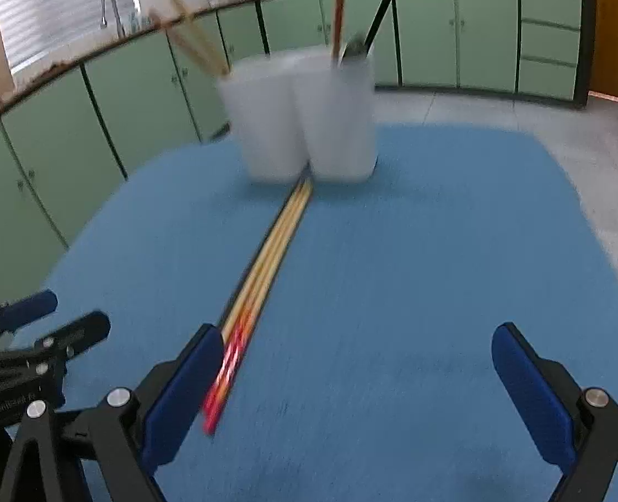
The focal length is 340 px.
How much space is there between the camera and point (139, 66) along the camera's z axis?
1.247 metres

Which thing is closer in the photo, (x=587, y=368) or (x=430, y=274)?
(x=587, y=368)

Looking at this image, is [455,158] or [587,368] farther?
[455,158]

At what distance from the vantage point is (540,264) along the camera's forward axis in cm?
20.2

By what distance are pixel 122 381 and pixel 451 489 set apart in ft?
0.729

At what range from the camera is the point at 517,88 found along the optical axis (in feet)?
4.966

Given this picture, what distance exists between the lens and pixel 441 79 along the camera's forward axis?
1716mm

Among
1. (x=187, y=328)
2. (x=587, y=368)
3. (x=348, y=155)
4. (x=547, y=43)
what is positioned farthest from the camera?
(x=547, y=43)

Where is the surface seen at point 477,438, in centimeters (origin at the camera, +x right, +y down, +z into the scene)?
(8.1, 9.7, 13.6)

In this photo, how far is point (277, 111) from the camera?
0.972 feet

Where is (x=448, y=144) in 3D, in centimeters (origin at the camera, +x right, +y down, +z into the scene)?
(15.4, -11.9, 34.2)

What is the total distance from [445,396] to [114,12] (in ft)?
7.269

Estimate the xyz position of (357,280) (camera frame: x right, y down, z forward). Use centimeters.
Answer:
(3.3, 2.1, 23.3)

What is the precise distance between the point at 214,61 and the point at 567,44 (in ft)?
6.407

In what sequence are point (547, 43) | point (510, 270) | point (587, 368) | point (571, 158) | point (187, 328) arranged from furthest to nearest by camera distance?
1. point (547, 43)
2. point (571, 158)
3. point (187, 328)
4. point (510, 270)
5. point (587, 368)

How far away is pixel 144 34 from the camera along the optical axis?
119.9cm

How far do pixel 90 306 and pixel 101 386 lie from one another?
95 millimetres

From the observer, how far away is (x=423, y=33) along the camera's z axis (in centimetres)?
155.8

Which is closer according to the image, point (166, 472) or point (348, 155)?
point (166, 472)

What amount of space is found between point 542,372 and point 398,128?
1.230ft

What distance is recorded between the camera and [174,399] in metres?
0.077

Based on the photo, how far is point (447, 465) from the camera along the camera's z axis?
13.1cm

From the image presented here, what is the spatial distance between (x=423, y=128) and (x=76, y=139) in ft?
4.461
